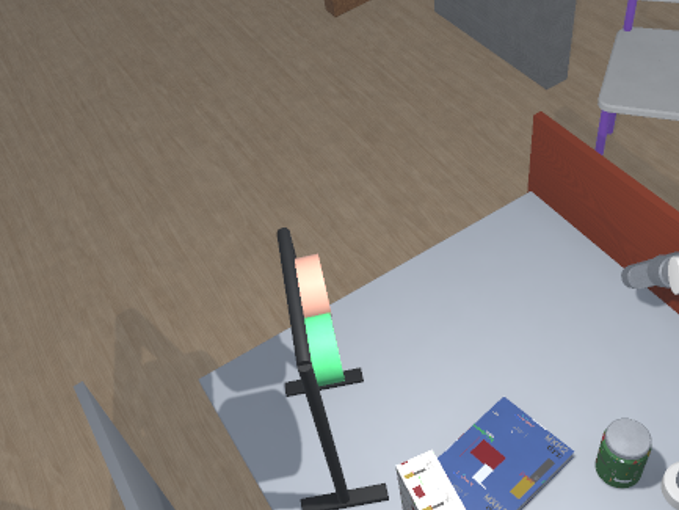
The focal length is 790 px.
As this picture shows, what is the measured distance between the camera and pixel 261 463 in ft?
4.952

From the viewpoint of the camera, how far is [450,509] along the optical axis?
120.2 cm

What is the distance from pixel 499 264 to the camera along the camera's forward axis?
1.748m

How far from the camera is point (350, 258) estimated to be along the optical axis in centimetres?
285.7

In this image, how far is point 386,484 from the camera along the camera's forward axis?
4.776 feet

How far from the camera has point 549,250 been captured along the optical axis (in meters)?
1.756

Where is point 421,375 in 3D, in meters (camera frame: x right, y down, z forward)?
(0.162, 0.243, 1.593)

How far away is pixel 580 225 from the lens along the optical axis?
1.761 meters

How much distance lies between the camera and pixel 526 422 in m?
1.476

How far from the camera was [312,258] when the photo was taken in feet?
4.035
